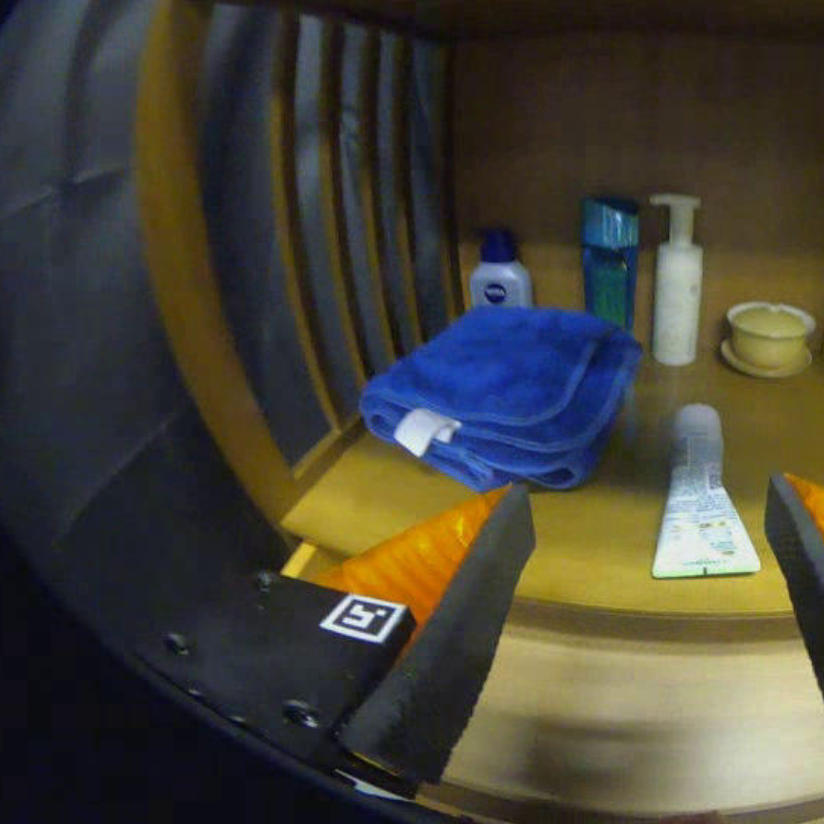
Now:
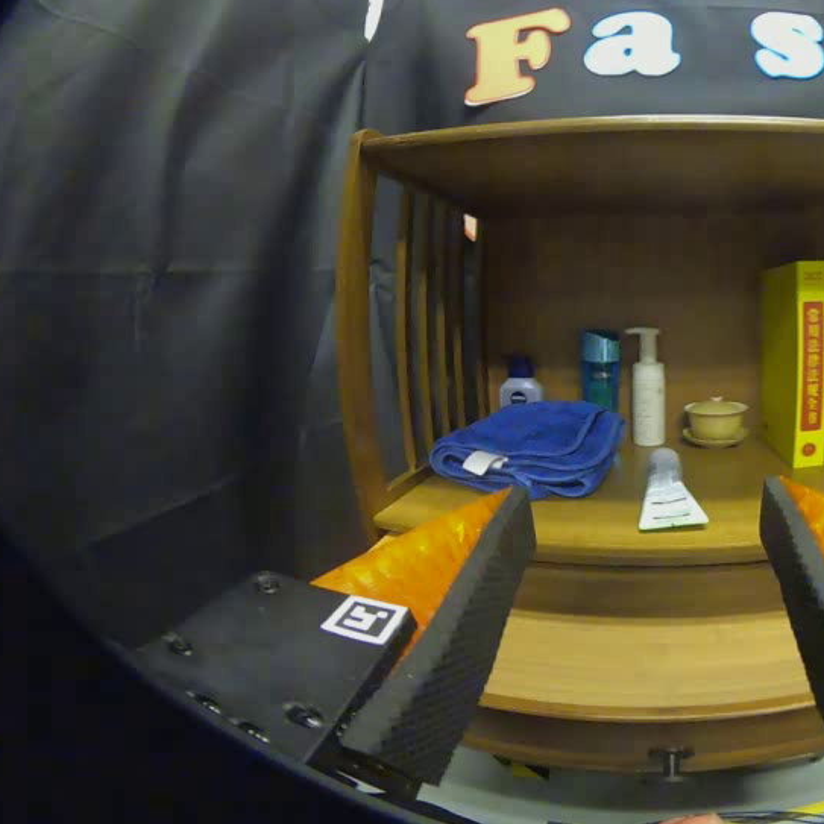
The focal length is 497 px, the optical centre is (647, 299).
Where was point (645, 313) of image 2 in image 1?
[681, 177]
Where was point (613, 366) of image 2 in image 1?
[629, 251]
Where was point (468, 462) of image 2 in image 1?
[402, 429]
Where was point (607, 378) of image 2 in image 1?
[621, 266]
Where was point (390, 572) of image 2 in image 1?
on the gripper
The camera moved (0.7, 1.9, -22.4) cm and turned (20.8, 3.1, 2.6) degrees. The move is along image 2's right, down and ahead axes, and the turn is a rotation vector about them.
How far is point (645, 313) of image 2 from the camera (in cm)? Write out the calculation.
Match in image 1: (681, 177)
Lens distortion: too large to triangulate
Depth ≈ 74.8 cm
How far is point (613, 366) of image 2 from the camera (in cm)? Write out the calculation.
Match in image 1: (629, 251)
Lens distortion: too large to triangulate
Depth ≈ 70.0 cm
